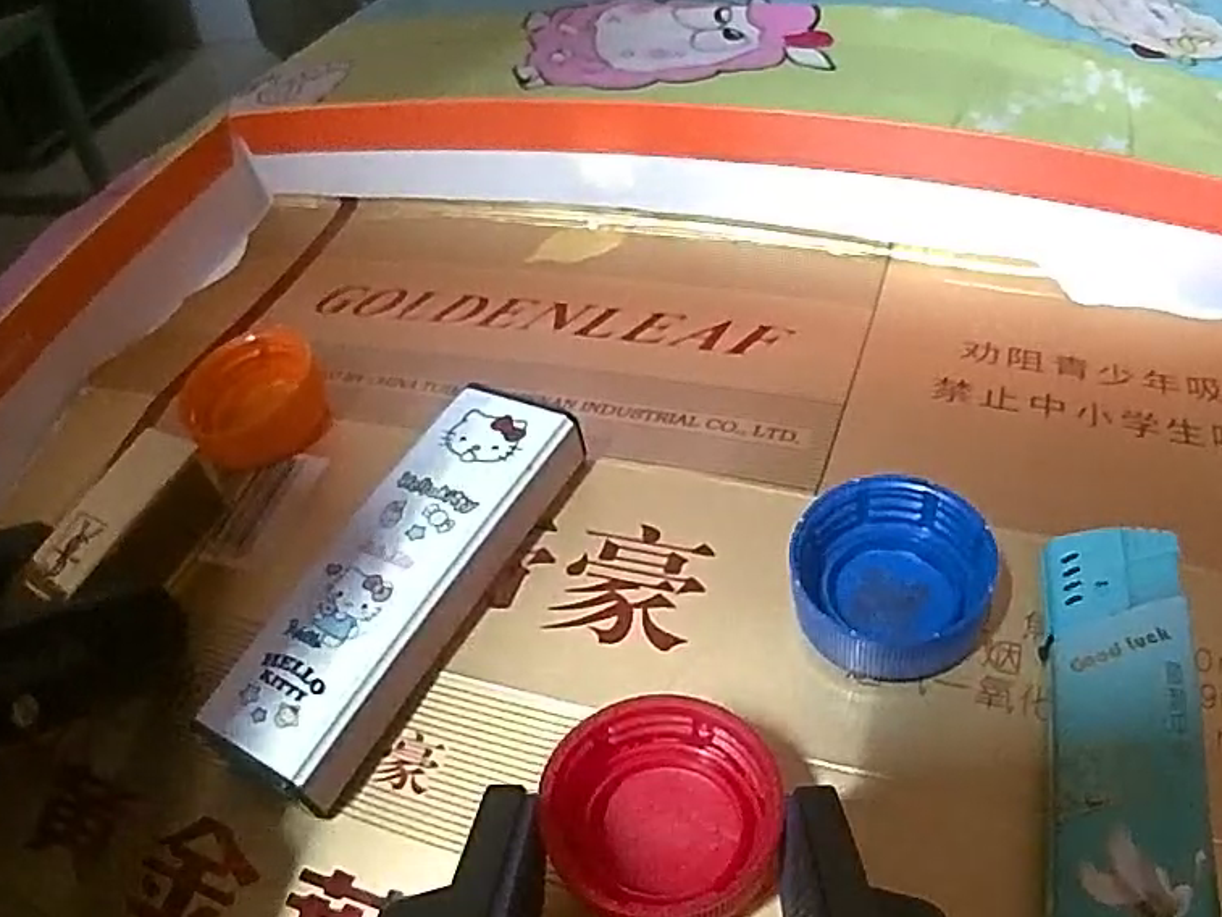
Query: If the picture stays fixed, which way must the frame move to put the blue cap at pixel (896, 562) in the centre, right or left?
Result: right
Query: With a gradient filter shading the lower part of the frame, which of the blue cap at pixel (896, 562) or the red cap at pixel (664, 795) receives heavier shading?
Result: the red cap
Query: If the picture loses rows of pixels from its bottom, does the red cap at pixel (664, 795) outlast the blue cap at pixel (896, 562)?
Result: no
Query: Of the red cap at pixel (664, 795) or the blue cap at pixel (896, 562), which one would someone be wrong to call the one on the right in this photo?
Result: the red cap
